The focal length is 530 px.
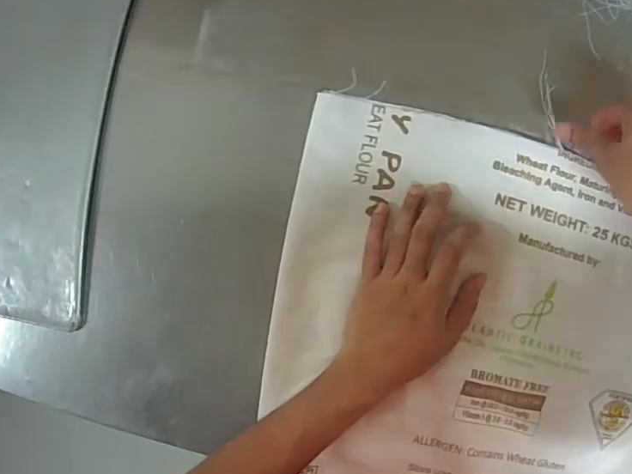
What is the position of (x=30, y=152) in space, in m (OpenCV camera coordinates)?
(-0.293, -0.103, 0.484)

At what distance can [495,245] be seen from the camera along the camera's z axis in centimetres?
42.9

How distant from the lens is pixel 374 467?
45.1 cm

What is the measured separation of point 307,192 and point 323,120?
6.3 cm

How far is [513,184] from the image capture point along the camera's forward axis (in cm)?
42.5

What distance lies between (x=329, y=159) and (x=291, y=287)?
112 mm

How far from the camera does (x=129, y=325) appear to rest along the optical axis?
48.4 cm

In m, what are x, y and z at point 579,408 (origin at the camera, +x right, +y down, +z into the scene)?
(0.244, 0.152, 0.426)

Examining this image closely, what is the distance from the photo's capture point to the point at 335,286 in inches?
17.72

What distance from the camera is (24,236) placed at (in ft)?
1.633

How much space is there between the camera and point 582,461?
0.427 metres

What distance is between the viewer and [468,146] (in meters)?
0.430

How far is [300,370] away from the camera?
0.454 metres

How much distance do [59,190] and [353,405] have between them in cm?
35.1

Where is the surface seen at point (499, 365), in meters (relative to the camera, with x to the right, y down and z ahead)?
(0.161, 0.111, 0.433)
